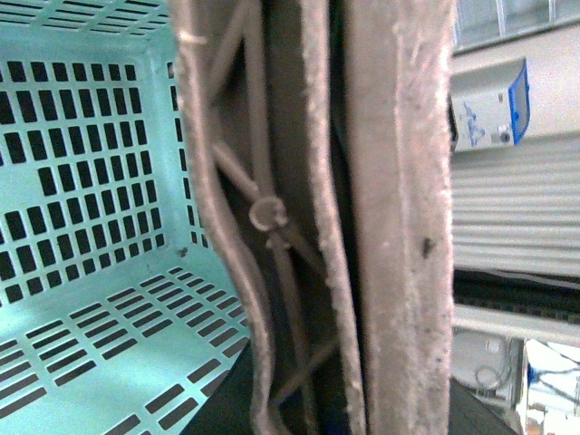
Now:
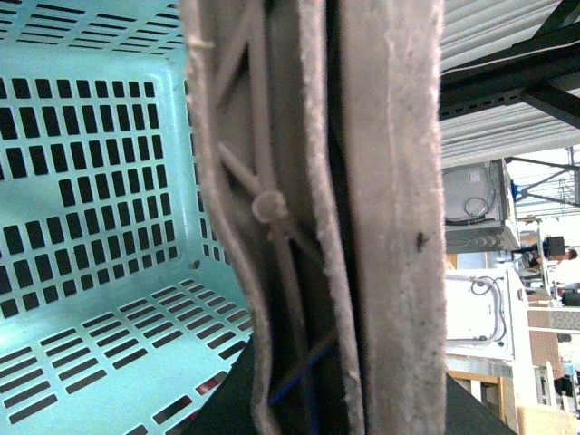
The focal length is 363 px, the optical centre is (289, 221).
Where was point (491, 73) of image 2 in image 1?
[559, 290]
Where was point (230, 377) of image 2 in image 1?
on the gripper
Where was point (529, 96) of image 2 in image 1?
out of view
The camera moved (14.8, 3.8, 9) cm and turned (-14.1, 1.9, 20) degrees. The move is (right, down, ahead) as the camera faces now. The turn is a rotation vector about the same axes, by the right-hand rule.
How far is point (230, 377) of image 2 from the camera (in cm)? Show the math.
Same point in image 1: it moves with the camera, so can't triangulate
Estimated depth ≈ 7.9 cm
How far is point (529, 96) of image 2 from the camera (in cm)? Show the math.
Same point in image 1: out of view, so can't triangulate
Estimated depth ≈ 63.3 cm
